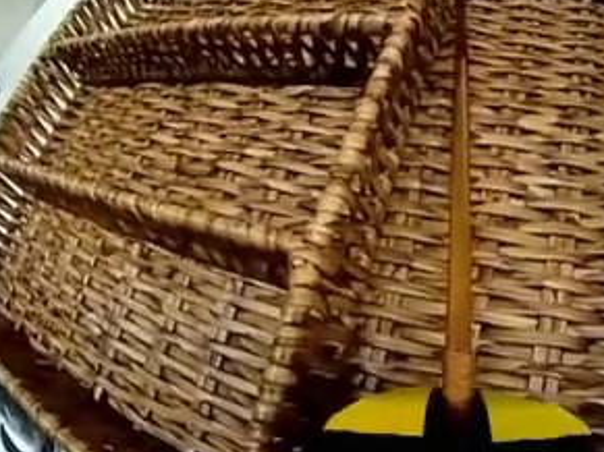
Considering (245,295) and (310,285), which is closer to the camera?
(310,285)

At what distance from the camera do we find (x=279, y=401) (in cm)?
10.1

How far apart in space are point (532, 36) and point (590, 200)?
0.086 meters

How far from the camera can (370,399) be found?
0.335ft

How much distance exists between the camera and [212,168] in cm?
19.7

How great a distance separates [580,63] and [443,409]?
0.497ft

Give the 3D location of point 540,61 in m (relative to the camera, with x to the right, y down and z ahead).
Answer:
(0.098, -0.072, 0.157)

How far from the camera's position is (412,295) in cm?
13.8

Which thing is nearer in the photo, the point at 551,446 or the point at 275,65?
the point at 551,446

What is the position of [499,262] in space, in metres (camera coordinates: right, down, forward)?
(0.064, 0.012, 0.133)

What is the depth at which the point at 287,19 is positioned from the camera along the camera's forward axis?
0.536ft

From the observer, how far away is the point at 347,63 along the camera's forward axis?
6.69 inches

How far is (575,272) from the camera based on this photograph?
12.1 centimetres

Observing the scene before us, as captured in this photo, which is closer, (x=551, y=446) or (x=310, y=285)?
(x=551, y=446)

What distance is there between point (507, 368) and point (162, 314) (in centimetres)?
13.3

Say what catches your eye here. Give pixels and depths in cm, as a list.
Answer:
- brown wicker basket [177, 187]: 20.1 cm
- thin brown wooden utensil handle [459, 198]: 14.0 cm

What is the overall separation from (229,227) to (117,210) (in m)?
0.063

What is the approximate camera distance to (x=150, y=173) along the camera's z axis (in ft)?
0.701
